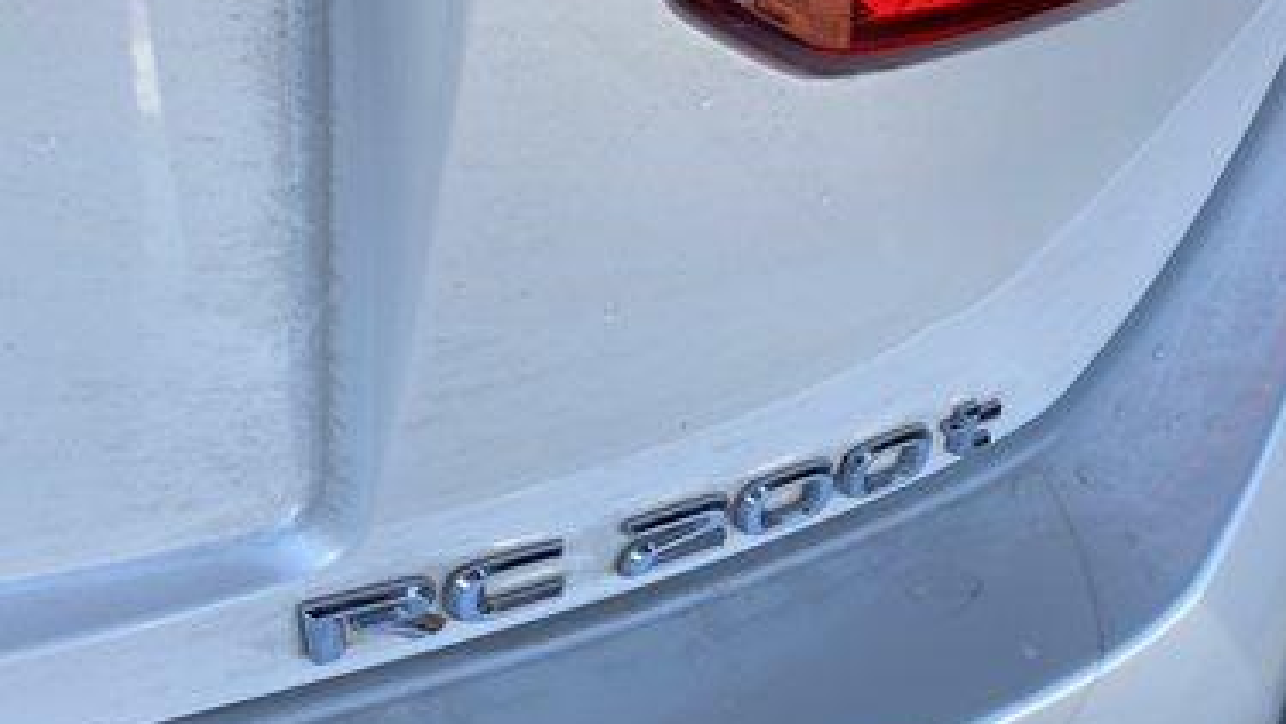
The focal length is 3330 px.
1. How far apart, point to point, are the surface at (317,207) and the surface at (715,454)?
About 16.2 cm, straight-line.
2. Need depth of the surface at (420,241) from the camera.
Around 86.8 cm.
3. Find the distance between the chrome badge and the camera.
Looks like 98.4 cm.
4. Distance of the surface at (715,454) from camera < 200 cm?
yep
